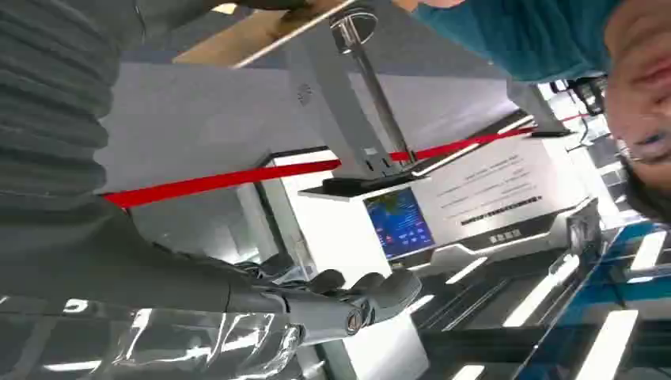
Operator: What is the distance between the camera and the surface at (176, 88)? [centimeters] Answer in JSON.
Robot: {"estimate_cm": 195}
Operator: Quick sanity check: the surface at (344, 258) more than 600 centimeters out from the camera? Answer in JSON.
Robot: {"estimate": false}
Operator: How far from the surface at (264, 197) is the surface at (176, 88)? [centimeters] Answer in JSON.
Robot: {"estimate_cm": 203}
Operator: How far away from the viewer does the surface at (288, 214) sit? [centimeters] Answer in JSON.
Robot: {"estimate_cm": 349}
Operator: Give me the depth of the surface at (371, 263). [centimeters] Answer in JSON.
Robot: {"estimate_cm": 371}
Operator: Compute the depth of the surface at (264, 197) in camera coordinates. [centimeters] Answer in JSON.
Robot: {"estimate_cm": 387}
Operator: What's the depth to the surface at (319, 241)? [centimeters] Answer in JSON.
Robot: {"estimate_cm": 343}
